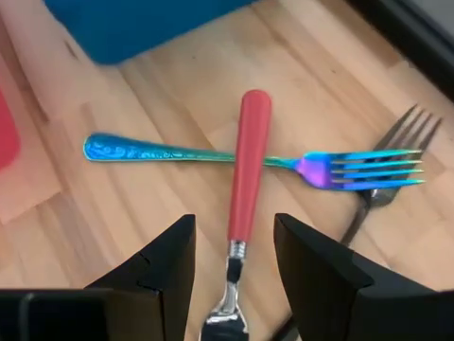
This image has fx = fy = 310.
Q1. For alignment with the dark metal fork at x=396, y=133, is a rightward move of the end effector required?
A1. Yes

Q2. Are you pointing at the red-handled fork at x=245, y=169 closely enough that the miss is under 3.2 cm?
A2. Yes

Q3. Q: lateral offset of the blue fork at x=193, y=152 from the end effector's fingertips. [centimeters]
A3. Best guess: 2.1 cm left.

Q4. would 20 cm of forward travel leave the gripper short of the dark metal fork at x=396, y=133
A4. No

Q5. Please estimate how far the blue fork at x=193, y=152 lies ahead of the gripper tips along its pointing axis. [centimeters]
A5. The blue fork at x=193, y=152: 9.2 cm.

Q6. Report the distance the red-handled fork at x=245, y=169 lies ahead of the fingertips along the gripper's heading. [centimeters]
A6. Around 7.7 cm forward.

